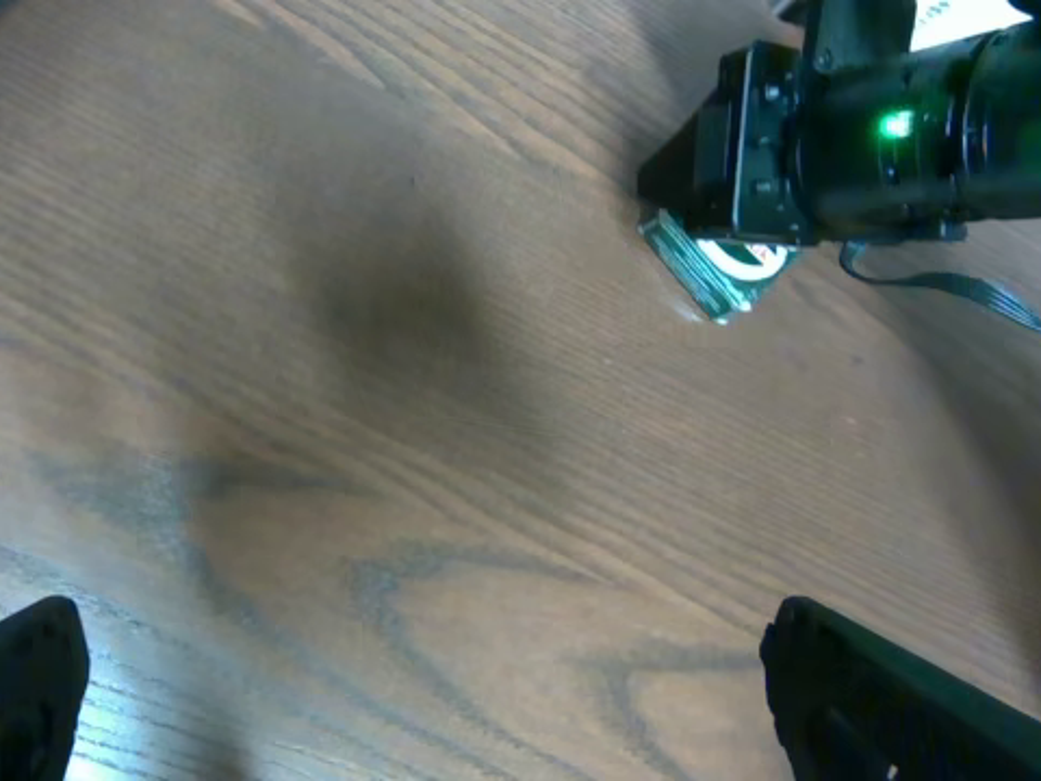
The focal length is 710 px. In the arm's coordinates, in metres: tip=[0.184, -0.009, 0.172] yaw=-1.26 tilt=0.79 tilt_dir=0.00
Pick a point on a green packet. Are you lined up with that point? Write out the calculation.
Green packet: at (725, 272)
Where the gripper would land if lowered straight down: (272, 611)
Error right in the image ≈ 0.196 m
Error up in the image ≈ 0.152 m
Image right, in the arm's axes = (cos(yaw), sin(yaw)) = (cos(-1.26), sin(-1.26)) = (0.306, -0.952)
Image up, in the arm's axes = (-sin(yaw), cos(yaw)) = (0.952, 0.306)
Move = error right × image right + error up × image up = 0.196 × (0.306, -0.952) + 0.152 × (0.952, 0.306) = (0.205, -0.140) m
New position = tip + move = (0.184, -0.009) + (0.205, -0.140) = (0.389, -0.149) m
Distance to move = √(0.205² + (-0.140)²) = 0.248 m
Lined up (within 0.02 m)? 0.248 ≥ 0.02, so no
